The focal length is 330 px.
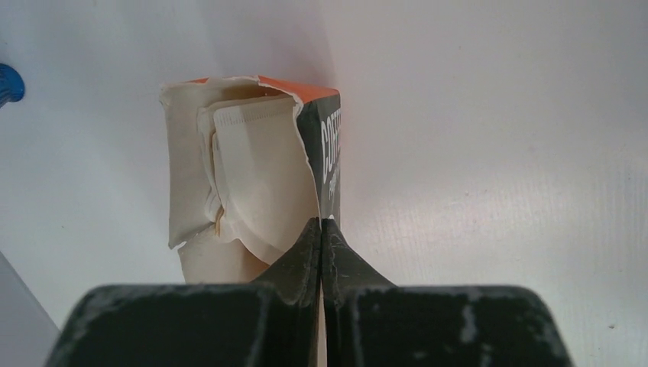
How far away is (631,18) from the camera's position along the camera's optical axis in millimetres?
209

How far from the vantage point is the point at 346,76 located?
0.244 meters

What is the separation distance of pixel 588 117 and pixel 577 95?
0.061ft

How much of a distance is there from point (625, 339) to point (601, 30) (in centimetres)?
27.9

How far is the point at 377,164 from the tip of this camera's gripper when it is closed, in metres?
0.130

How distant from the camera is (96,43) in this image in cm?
25.7

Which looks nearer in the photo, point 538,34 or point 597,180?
point 538,34

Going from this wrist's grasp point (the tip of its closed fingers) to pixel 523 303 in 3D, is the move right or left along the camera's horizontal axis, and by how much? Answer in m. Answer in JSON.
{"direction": "right", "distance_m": 0.021}

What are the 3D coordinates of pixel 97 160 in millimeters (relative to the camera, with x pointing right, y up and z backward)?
(-209, 22, -298)

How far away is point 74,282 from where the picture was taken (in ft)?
1.192

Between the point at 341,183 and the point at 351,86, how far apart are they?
0.262 ft

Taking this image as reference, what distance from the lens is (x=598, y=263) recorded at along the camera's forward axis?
0.908 feet

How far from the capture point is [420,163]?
10.32 inches

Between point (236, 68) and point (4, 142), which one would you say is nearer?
point (236, 68)

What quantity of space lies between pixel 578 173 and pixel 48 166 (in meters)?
0.460

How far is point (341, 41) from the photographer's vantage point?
0.770 ft

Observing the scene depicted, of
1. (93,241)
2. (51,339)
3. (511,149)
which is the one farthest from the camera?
(51,339)

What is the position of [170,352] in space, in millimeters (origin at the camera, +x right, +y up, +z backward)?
(-14, -15, -30)

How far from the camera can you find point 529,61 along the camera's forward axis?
0.225 meters

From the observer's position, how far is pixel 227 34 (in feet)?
0.794

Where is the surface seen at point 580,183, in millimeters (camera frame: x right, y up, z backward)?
(198, 1, -253)

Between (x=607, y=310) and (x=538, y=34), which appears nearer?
(x=538, y=34)

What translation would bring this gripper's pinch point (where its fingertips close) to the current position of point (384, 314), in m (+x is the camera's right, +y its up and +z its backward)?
(0.007, 0.005, 0.118)

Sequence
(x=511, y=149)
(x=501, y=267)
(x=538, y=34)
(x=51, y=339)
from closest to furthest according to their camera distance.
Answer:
(x=538, y=34), (x=511, y=149), (x=501, y=267), (x=51, y=339)

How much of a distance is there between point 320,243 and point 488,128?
0.633 ft

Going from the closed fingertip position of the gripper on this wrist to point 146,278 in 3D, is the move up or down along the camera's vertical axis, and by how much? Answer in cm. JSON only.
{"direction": "down", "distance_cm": 8.2}
